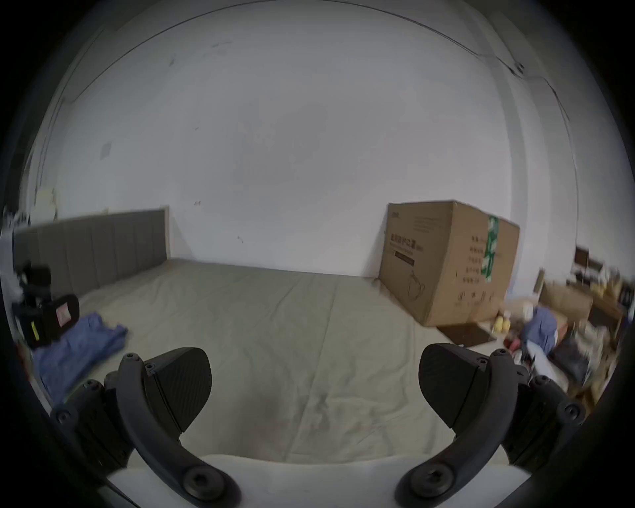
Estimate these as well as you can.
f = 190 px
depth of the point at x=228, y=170 1.038 m.
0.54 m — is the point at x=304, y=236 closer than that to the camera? Nope.
